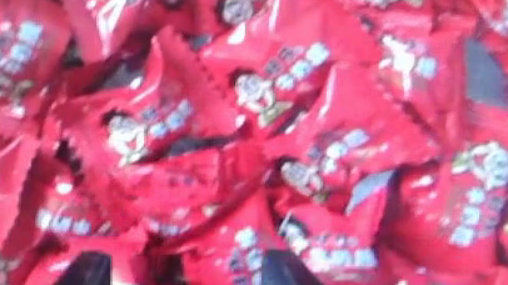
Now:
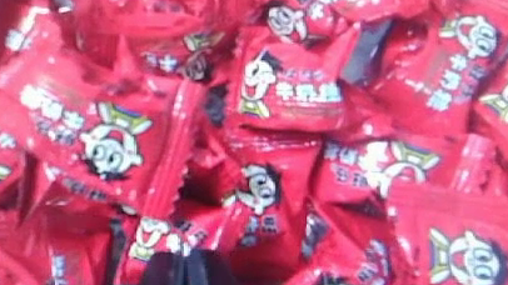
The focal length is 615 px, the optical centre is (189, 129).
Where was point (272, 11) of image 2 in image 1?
[284, 166]
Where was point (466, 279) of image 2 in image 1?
out of view
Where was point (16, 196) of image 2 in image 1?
out of view
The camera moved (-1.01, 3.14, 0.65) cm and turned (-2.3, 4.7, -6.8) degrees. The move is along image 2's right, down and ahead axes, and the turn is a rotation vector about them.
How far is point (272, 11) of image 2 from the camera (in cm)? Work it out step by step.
In image 1: (284, 166)
Lens distortion: small
Corrected for the turn = (284, 166) rotated by (2.3, -4.7, 6.8) degrees = (229, 149)
Parallax in y = 149 - 11 = 138 px
Pixels from centre = 149 - 129 = 20 px
Depth = (focal length * move down - pixels from centre * move ahead) / parallax = (615 * 3.14 - 20 * 0.65) / 138 = (1931.1 - 13) / 138 = 1918.1 / 138 = 13.9 cm
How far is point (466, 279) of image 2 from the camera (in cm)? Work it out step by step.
In image 1: out of view, so can't triangulate
Depth: about 12.3 cm
